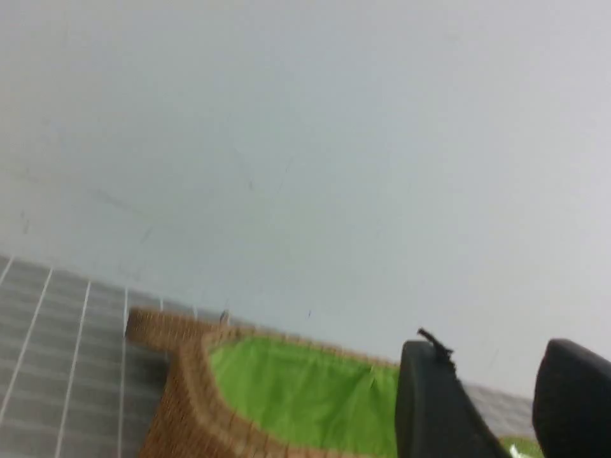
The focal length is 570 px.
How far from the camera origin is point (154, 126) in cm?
67.4

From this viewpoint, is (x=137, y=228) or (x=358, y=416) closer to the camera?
(x=358, y=416)

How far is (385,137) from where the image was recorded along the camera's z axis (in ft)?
2.473

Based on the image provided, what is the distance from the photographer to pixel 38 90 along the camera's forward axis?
625 mm

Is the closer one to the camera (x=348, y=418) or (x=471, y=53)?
(x=348, y=418)

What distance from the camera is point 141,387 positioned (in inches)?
22.30

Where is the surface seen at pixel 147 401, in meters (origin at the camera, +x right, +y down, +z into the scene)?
(-0.153, 0.168, 0.549)

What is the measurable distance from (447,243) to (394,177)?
0.447ft

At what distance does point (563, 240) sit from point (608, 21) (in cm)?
30.6

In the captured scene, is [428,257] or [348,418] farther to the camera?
[428,257]

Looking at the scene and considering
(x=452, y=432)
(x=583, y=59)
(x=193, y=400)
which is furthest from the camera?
(x=583, y=59)

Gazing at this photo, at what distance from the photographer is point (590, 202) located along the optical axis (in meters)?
0.869

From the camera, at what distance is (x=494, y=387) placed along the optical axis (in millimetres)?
965

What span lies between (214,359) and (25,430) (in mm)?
162

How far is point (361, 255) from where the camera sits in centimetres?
80.9

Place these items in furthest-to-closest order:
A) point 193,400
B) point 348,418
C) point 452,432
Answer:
point 348,418, point 193,400, point 452,432

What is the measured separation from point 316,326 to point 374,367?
309 millimetres

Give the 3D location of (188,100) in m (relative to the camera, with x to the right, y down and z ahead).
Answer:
(-0.138, -0.152, 0.674)

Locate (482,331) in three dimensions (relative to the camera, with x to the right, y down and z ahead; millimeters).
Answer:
(272, 158, 909)

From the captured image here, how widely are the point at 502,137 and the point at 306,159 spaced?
0.887 ft

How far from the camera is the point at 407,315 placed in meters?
0.863

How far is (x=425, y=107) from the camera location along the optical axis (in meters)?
0.752

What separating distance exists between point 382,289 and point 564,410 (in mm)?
732
